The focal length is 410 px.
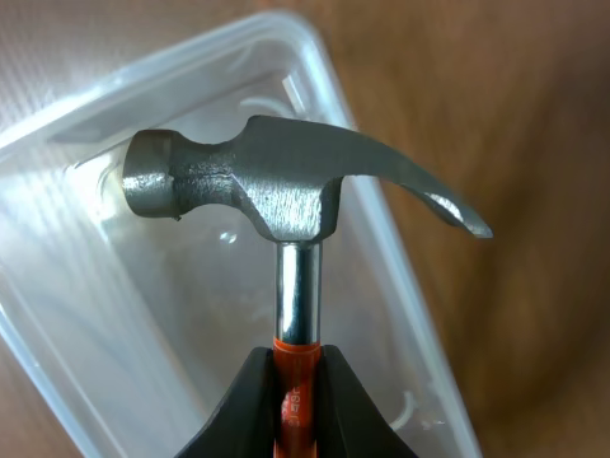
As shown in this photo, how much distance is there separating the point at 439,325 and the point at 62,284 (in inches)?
10.86

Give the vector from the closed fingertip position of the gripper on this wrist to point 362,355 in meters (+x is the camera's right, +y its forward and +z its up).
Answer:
(0.048, 0.219, -0.061)

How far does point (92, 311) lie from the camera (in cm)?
29.5

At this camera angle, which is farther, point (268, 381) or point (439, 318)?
point (439, 318)

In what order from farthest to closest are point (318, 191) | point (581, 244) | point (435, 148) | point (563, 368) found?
1. point (563, 368)
2. point (581, 244)
3. point (435, 148)
4. point (318, 191)

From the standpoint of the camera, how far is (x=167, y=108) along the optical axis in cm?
25.9

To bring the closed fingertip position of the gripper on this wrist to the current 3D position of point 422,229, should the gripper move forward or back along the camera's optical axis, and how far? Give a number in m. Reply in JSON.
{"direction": "forward", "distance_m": 0.194}

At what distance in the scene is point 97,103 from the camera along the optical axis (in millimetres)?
256

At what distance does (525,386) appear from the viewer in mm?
327

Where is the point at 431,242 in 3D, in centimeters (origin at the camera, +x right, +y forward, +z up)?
(8.8, 29.2, -0.9)

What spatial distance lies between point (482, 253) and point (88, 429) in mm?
333

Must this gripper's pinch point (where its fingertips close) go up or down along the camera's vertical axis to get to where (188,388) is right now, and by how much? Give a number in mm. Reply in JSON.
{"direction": "down", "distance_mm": 89}

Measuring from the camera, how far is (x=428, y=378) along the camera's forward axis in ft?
1.053

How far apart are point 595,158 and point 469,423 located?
21.8 cm

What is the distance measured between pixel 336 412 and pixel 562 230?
11.42 inches

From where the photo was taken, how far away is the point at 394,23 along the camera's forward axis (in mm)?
253

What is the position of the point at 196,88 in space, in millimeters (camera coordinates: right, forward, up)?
(-69, 257, 89)

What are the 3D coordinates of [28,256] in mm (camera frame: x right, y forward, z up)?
(-196, 282, -19)

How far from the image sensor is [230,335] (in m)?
0.305

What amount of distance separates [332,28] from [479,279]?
19.8 centimetres

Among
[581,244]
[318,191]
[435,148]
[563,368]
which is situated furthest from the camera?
[563,368]

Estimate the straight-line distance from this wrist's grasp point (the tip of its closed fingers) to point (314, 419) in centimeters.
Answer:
1.2

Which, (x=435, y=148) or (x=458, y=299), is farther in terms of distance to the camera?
(x=458, y=299)

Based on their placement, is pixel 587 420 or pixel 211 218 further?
pixel 587 420

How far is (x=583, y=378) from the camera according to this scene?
32.7 centimetres

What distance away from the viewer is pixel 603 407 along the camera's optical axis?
33.5cm

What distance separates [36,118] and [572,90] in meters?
0.345
